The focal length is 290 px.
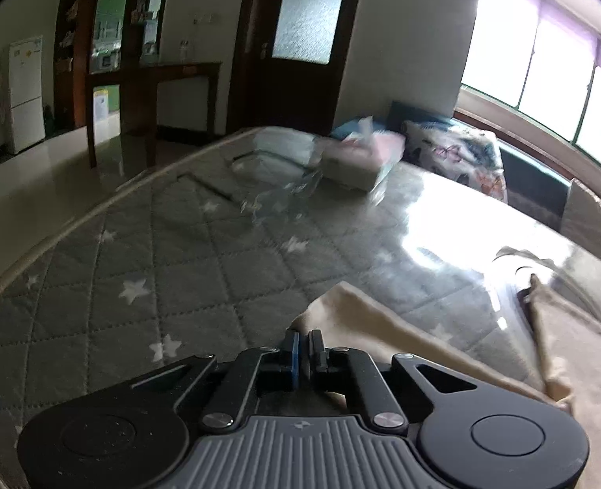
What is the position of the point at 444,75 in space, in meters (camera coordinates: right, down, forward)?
(0.941, -1.134, 1.530)

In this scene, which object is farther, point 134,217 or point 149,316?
point 134,217

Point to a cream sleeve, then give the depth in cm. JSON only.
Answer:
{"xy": [365, 323], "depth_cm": 19.4}

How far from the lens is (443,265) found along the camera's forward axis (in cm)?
33.1

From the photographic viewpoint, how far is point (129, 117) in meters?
2.182

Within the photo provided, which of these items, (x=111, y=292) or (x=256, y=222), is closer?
(x=111, y=292)

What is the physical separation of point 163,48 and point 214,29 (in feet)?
1.641

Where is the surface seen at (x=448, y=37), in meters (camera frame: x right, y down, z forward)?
(0.955, -1.383, 1.374)

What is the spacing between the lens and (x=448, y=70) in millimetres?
1505

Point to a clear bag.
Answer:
(274,193)

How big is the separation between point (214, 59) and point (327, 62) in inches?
34.48

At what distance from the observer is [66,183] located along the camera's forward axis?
6.020 ft

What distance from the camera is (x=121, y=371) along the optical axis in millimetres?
157

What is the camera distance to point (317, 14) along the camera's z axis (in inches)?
66.99

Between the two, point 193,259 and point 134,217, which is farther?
point 134,217

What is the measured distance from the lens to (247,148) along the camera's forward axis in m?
0.574

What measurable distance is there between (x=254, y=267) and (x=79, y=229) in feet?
0.737

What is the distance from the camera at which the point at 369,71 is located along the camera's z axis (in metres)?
1.664

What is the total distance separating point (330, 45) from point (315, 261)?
202.4cm
